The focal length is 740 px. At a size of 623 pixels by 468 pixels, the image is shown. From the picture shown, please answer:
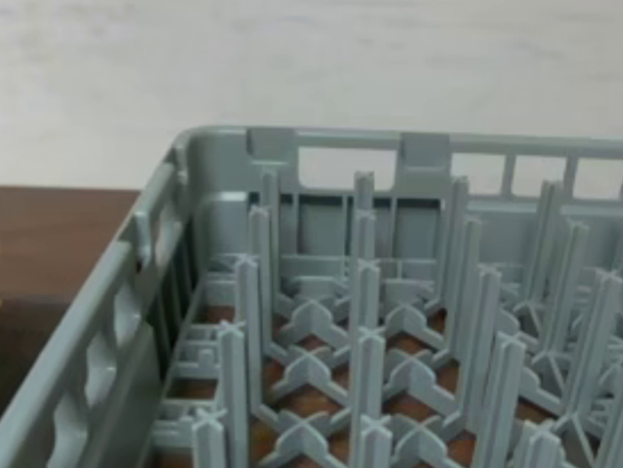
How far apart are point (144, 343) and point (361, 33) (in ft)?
1.041

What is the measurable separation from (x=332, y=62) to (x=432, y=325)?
0.234 meters

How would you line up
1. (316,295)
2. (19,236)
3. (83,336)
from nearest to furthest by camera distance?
(83,336) < (316,295) < (19,236)

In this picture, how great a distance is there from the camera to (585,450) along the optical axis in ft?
1.023

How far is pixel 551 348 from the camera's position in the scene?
1.235ft

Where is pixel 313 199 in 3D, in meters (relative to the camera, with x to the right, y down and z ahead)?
(0.002, -0.019, 0.441)

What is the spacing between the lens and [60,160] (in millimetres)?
605

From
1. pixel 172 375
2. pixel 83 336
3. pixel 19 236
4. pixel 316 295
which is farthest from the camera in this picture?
pixel 19 236

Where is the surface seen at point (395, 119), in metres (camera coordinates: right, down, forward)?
(0.066, -0.086, 0.574)

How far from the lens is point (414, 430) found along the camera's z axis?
315mm

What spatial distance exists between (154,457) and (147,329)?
5.6cm

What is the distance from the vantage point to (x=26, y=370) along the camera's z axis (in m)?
0.394

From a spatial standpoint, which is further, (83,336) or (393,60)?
(393,60)

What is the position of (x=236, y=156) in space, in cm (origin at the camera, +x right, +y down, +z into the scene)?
(-4.3, -4.4, 43.7)

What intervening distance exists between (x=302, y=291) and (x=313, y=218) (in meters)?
0.045

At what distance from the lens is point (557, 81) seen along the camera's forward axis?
21.82 inches

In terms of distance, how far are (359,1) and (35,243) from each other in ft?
0.935

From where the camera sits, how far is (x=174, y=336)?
379mm

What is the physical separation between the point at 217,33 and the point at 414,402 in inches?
12.90

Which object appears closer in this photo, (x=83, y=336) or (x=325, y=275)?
(x=83, y=336)

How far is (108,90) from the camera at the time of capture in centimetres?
57.8

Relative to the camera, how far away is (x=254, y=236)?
403 millimetres

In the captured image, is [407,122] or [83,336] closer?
[83,336]
